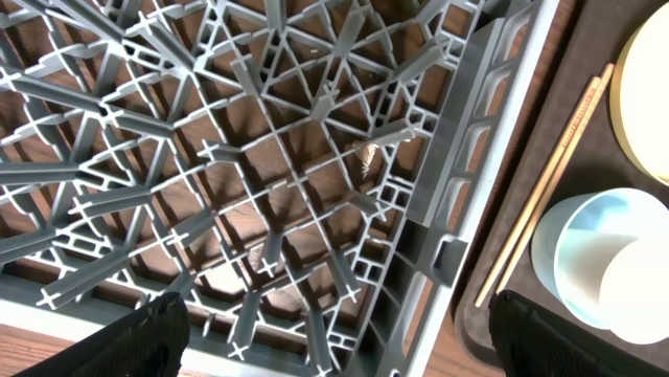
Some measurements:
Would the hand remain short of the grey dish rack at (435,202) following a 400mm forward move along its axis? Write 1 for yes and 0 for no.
0
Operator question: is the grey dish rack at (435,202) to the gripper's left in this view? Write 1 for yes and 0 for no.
0
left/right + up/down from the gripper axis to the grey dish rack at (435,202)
right: 74mm / down: 48mm
